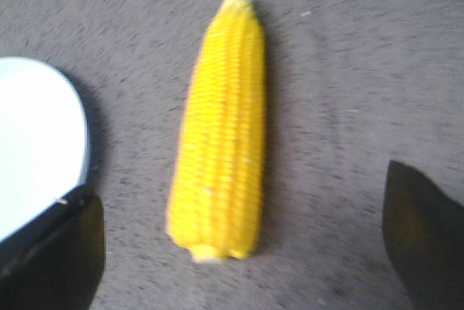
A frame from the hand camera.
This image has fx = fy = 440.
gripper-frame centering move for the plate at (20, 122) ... left: 0.172 m, down: 0.072 m
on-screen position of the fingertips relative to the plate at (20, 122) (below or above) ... below
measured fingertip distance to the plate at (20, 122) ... 0.284 m
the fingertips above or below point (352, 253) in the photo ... above
